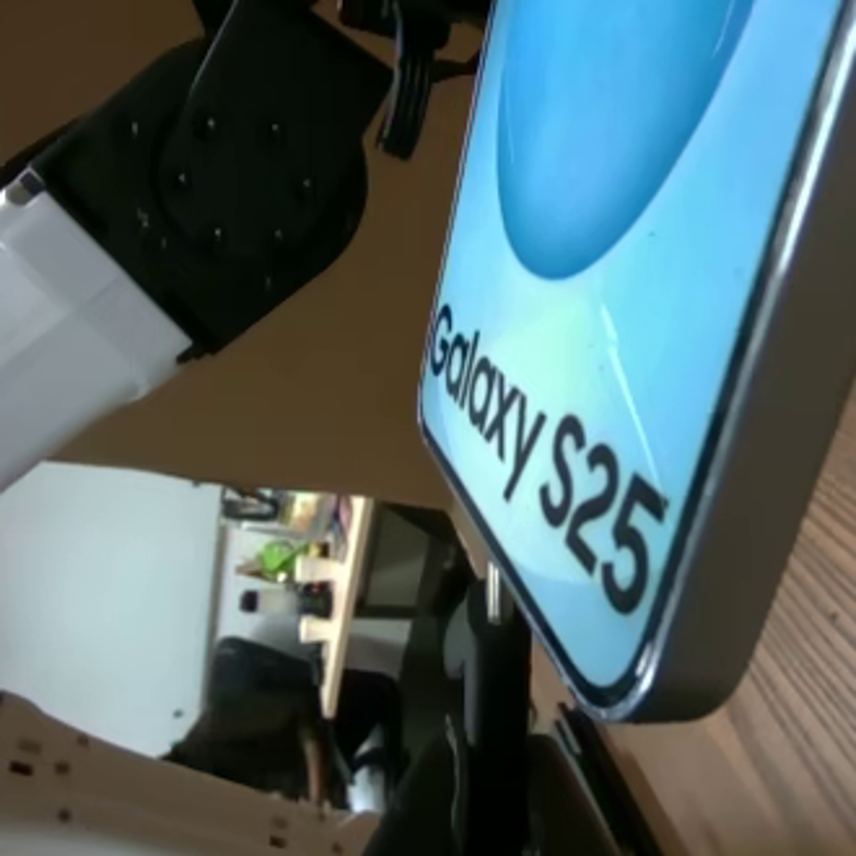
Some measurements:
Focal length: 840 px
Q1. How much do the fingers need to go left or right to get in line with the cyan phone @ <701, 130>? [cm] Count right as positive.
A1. 1.3

